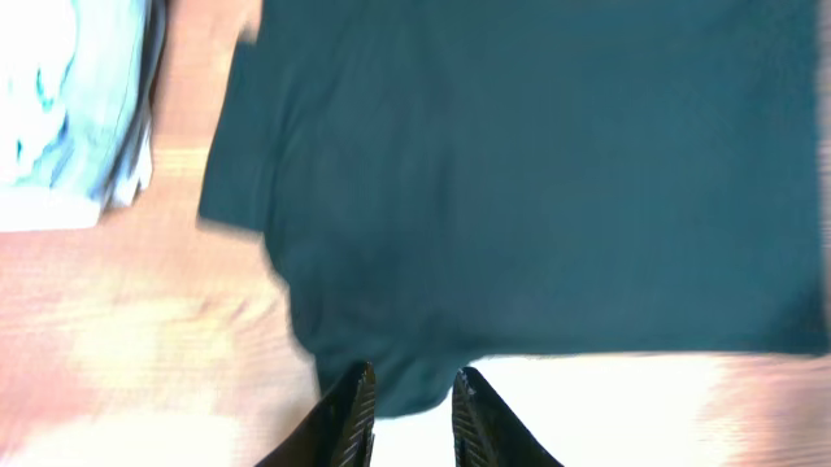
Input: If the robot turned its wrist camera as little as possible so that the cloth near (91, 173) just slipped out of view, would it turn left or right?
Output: Right
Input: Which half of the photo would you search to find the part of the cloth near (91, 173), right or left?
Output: Left
